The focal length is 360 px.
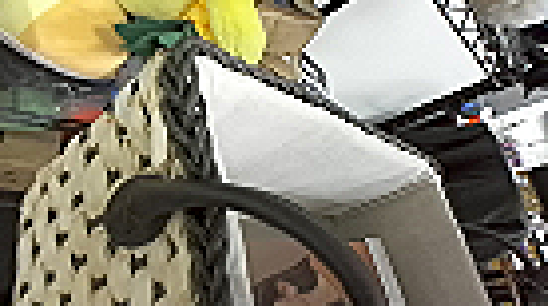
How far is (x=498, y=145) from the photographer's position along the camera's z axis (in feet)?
4.207

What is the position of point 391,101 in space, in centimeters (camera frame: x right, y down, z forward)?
(50.9, -22.4, 153.4)

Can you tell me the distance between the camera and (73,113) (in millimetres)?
437

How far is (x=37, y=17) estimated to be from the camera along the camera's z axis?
13.90 inches

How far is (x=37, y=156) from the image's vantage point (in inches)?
24.03

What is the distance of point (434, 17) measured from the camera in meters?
1.048

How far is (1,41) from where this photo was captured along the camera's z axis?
38.8 cm

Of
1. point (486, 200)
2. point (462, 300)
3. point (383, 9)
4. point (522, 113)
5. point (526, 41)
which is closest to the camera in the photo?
point (462, 300)

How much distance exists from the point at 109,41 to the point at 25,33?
0.244 ft

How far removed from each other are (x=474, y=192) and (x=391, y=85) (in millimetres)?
512

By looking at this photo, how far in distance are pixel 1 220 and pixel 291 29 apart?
78.5 centimetres

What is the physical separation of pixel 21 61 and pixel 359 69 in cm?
105.8

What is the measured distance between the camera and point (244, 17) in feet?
1.228

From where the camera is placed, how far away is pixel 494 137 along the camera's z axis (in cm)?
130.9

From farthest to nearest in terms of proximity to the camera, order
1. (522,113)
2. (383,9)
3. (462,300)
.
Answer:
1. (522,113)
2. (383,9)
3. (462,300)

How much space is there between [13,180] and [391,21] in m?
0.998

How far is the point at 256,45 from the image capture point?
393 millimetres

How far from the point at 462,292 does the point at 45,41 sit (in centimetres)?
49.2

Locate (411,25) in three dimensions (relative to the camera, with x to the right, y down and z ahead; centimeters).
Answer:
(41.4, -38.3, 106.8)

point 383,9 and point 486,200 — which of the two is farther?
point 486,200

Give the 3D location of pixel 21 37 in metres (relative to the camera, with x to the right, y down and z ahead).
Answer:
(-0.246, -0.112, 0.360)

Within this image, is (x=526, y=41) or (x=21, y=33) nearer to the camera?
(x=21, y=33)

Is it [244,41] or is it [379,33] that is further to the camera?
[379,33]
